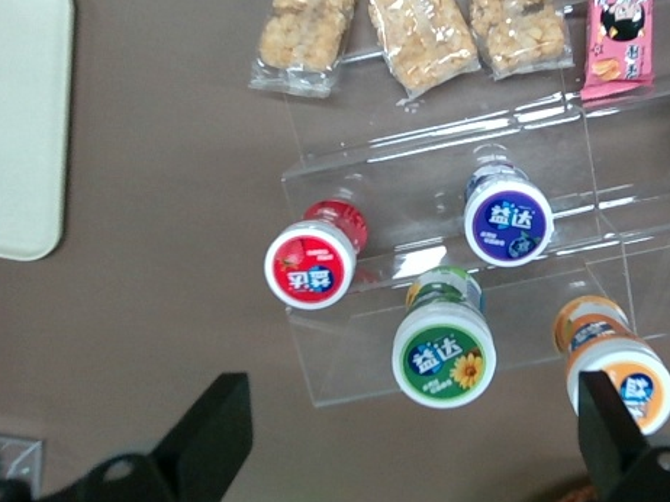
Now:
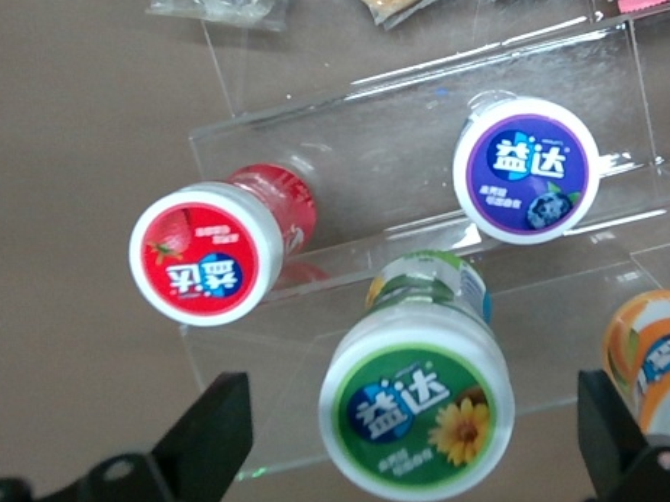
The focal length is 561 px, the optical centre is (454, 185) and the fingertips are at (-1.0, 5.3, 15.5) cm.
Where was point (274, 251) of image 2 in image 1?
[352, 264]
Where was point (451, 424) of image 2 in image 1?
[462, 366]
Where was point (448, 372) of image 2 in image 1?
[462, 339]
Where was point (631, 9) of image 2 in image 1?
[588, 97]
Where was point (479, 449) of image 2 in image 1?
[476, 380]
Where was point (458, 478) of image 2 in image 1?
[465, 395]
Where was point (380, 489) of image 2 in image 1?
[422, 400]
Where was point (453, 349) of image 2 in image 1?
[464, 327]
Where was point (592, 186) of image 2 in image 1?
[548, 234]
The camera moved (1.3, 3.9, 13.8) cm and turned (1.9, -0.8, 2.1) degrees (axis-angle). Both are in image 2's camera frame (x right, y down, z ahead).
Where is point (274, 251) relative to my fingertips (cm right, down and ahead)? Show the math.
Same point in image 1: (352, 264)
Lens distortion: small
Without the rotation = (352, 264) rotated by (-1.9, 0.8, -2.1) degrees = (363, 286)
Shift in x = 363 - 274 = 89 px
Pixels from centre = 363 - 454 = -91 px
Depth = (focal length · move right - pixels from centre · move ahead) / shift = (561 · 1.3 - (-91) · 13.8) / 89 = (729.3 - (-1255.8)) / 89 = 1985.1 / 89 = 22.3 cm
Right of the camera = (x - centre x) · depth / focal length = (274 - 454) · 22.3 / 561 = -7.2 cm
Down from the camera = (y - centre y) · depth / focal length = (251 - 185) · 22.3 / 561 = 2.6 cm
Offset = (right, down, depth) - fingertips = (-7.2, 2.6, 22.3) - (-1.0, 5.3, 15.5) = (-6.2, -2.7, 6.8) cm
Would closing now pinch that exact spot? no
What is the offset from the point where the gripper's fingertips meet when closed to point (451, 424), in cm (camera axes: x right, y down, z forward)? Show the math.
Same point in image 1: (462, 366)
Lens distortion: small
Without the rotation = (462, 366) rotated by (-1.9, 0.8, -2.1) degrees = (477, 386)
Shift in y = 386 - 424 = -38 px
Pixels from centre = 386 - 185 = 201 px
Depth = (focal length · move down - pixels from centre · move ahead) / shift = (561 · 3.9 - 201 · 13.8) / (-38) = (2187.9 - 2773.8) / (-38) = -585.9 / (-38) = 15.4 cm
Right of the camera = (x - centre x) · depth / focal length = (451 - 454) · 15.4 / 561 = -0.1 cm
Down from the camera = (y - centre y) · depth / focal length = (424 - 185) · 15.4 / 561 = 6.6 cm
Offset = (right, down, depth) - fingertips = (-0.1, 6.6, 15.4) - (-1.0, 5.3, 15.5) = (0.9, 1.3, -0.1) cm
Would closing now pinch that exact spot? maybe
